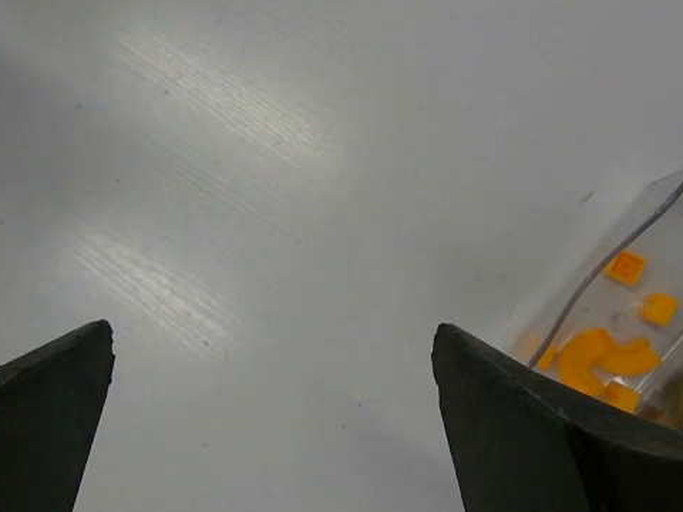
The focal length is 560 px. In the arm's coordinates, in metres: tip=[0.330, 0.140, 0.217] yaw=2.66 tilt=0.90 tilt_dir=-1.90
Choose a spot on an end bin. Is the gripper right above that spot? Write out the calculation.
End bin: pixel (663, 302)
Going straight down, the gripper lands at: (345, 299)
Gap right in the image ≈ 0.183 m
Gap up in the image ≈ 0.001 m
Image right, in the arm's axes = (cos(yaw), sin(yaw)) = (cos(2.66), sin(2.66)) = (-0.886, 0.463)
Image up, in the arm's axes = (-sin(yaw), cos(yaw)) = (-0.463, -0.886)
Move = gap right × image right + gap up × image up = 0.183 × (-0.886, 0.463) + 0.001 × (-0.463, -0.886) = (-0.163, 0.084) m
New position = tip + move = (0.330, 0.140) + (-0.163, 0.084) = (0.167, 0.224) m
Length of the move = √((-0.163)² + 0.084²) = 0.183 m
Lined up (within 0.02 m)? 0.183 ≥ 0.02, so no
